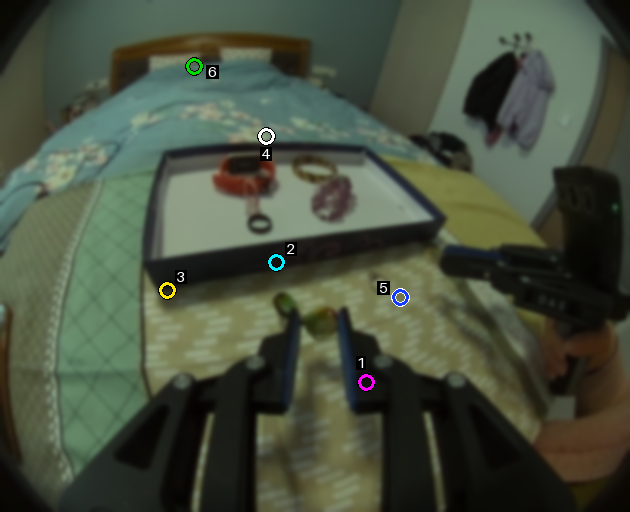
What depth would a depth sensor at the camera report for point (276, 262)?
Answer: ~182 mm
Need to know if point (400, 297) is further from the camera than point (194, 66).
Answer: nope
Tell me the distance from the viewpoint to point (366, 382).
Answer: ~73 mm
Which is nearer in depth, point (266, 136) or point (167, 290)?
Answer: point (167, 290)
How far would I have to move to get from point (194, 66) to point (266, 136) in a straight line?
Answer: ~1527 mm
